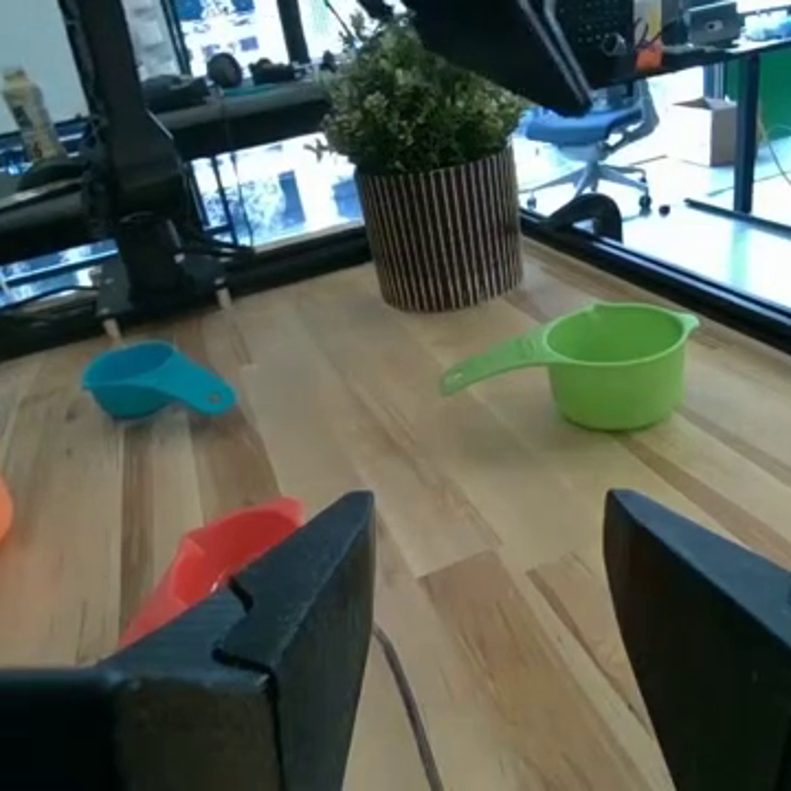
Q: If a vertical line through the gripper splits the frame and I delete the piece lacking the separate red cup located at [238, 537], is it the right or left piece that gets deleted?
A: right
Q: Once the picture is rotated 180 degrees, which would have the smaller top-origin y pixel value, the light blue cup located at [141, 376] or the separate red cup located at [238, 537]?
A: the separate red cup
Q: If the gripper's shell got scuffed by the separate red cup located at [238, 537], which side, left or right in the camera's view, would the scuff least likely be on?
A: right
